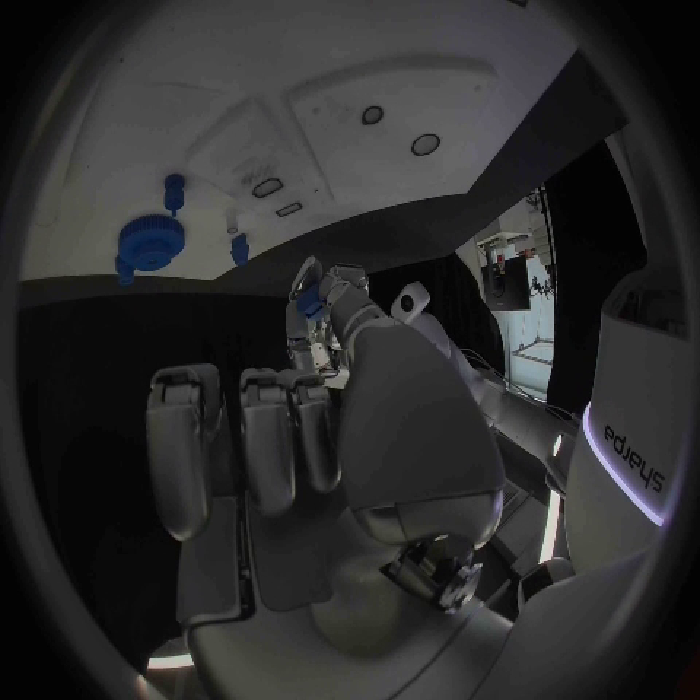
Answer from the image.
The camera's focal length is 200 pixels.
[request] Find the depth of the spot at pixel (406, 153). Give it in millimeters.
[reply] Roughly 115mm.
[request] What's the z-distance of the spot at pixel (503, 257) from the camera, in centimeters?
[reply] It's 116.9cm away.
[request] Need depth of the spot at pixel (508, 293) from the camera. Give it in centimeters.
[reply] Around 122.8cm.
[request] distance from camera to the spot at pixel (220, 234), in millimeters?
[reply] Roughly 167mm from the viewpoint.
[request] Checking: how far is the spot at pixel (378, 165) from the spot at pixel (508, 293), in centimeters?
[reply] They're about 170.6cm apart.
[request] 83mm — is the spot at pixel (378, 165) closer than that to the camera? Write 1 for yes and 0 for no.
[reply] 0
